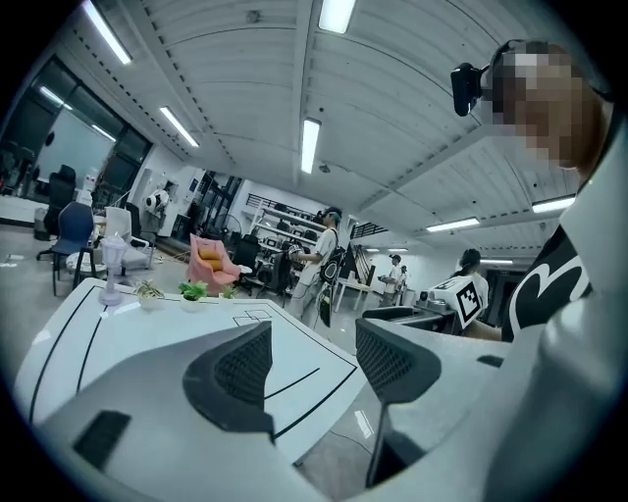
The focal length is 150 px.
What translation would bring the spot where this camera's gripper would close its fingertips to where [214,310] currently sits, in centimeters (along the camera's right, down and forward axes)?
(-38.0, 17.2, 35.3)

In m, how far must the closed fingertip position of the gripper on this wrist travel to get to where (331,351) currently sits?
0.481

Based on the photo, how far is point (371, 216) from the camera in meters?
4.226

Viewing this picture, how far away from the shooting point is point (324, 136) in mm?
2032

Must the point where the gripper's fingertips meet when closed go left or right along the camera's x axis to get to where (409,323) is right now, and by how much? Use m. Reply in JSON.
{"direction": "right", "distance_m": 0.126}

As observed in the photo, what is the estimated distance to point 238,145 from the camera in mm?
2693

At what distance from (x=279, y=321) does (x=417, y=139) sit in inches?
97.64

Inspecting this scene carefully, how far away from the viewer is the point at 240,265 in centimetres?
280.3

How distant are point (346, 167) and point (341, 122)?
3.390 ft

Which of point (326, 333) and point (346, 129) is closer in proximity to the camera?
point (346, 129)

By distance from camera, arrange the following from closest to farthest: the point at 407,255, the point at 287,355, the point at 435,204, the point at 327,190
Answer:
the point at 287,355, the point at 435,204, the point at 327,190, the point at 407,255

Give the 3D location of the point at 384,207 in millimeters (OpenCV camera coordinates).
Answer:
(1825, -1123, 3675)

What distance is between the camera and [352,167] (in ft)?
8.479

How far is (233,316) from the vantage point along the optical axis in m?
0.485

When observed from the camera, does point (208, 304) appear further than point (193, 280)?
No

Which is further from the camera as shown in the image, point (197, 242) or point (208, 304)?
point (197, 242)

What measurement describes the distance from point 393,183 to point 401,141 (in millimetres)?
1064

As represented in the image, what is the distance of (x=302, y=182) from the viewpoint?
3.830 m

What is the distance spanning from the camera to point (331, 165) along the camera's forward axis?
8.845 ft

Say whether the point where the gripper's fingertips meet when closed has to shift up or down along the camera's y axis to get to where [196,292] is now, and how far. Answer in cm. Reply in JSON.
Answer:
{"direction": "down", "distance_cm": 8.7}

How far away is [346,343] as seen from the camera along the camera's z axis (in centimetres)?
206.8

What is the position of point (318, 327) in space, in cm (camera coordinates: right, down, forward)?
(4.8, 134.4, 236.0)

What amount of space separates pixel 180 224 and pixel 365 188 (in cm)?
602.0

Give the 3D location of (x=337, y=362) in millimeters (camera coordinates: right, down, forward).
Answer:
(70, 369, 414)

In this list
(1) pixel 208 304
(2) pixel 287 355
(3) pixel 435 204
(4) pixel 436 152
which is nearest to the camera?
(2) pixel 287 355

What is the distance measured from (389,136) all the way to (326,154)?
117.4 cm

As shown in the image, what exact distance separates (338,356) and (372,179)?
2.988 metres
